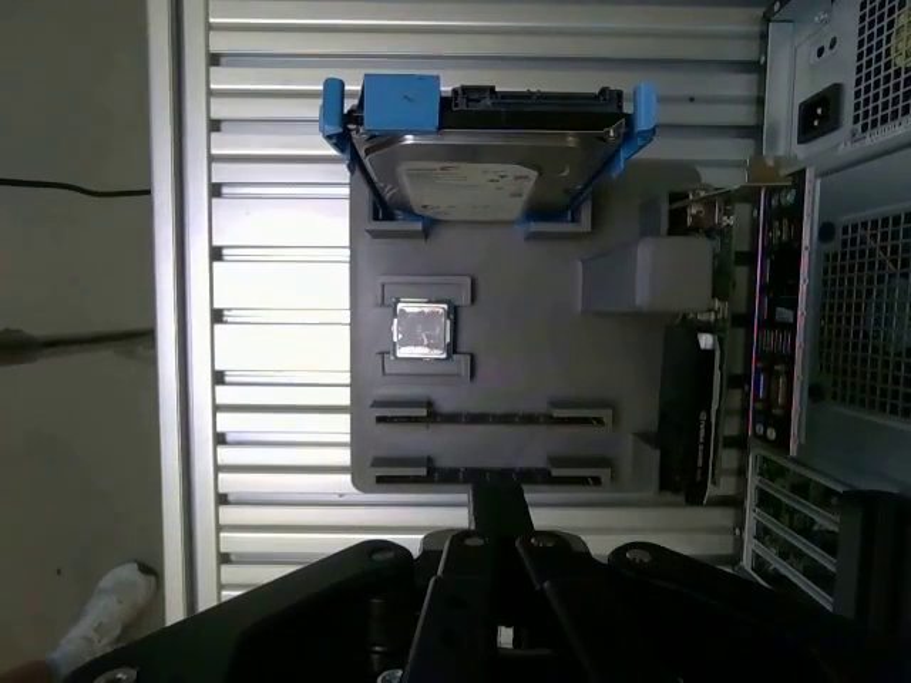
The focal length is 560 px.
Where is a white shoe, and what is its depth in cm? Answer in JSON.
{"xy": [124, 591], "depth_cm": 114.2}
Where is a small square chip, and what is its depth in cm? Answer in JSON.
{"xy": [422, 323], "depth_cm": 33.9}
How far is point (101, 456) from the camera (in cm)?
117.4
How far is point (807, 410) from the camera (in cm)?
29.6
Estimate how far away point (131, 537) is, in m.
1.187
